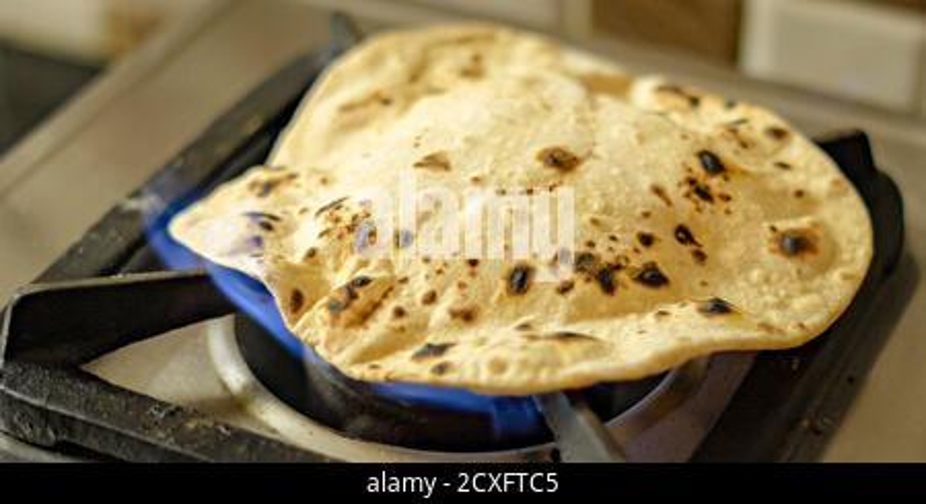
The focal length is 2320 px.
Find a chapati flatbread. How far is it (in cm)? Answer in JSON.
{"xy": [536, 124], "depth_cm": 64.3}
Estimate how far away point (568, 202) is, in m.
0.61
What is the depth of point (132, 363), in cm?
62.6
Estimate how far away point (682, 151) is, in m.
0.64
